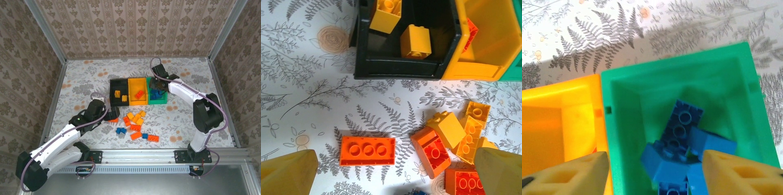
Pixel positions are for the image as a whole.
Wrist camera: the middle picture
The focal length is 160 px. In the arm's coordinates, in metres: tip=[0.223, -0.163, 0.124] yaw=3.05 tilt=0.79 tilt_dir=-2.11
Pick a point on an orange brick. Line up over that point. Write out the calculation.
Orange brick: pixel (368, 151)
Spot straight below the gripper: (361, 147)
Offset right in the picture: about 0.008 m
Offset up in the picture: about -0.004 m
Picture right, in the arm's axes = (cos(yaw), sin(yaw)) = (cos(3.05), sin(3.05)) = (-0.996, 0.091)
Picture up, in the arm's axes = (-sin(yaw), cos(yaw)) = (-0.091, -0.996)
Move = offset right * picture right + offset up * picture up = 0.008 * (-0.996, 0.091) + (-0.004) * (-0.091, -0.996) = (-0.008, 0.005) m
New position = tip + move = (0.223, -0.163) + (-0.008, 0.005) = (0.215, -0.158) m
Length of the move = sqrt((-0.008)^2 + 0.005^2) = 0.009 m
Lined up before moving (within 0.02 m)? 0.009 < 0.02, so yes
